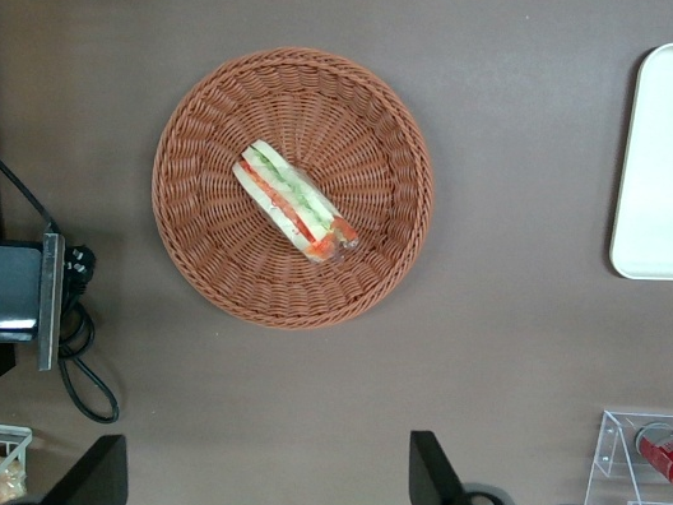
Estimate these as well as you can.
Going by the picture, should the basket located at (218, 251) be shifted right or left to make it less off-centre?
Right.

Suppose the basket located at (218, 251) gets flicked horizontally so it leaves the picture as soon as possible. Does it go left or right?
Left.

